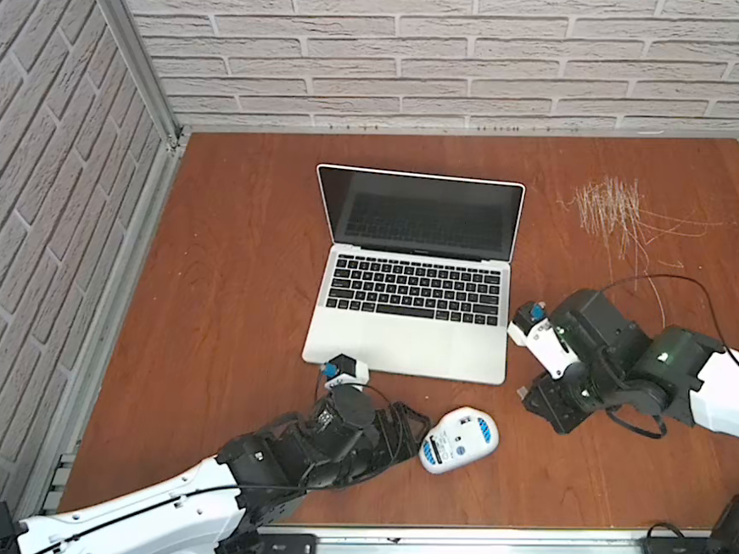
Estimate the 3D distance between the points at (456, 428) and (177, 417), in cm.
39.8
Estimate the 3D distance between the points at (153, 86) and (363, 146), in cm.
40.8
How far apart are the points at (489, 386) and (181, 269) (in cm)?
54.1
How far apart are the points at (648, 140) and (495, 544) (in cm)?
79.8
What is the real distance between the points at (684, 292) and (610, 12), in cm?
49.2
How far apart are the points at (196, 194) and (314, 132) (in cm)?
26.2
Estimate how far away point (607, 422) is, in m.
0.70
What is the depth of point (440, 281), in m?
1.01
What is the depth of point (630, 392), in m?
0.59
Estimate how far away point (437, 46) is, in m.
1.11
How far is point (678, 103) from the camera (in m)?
1.22
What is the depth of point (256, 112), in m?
1.24
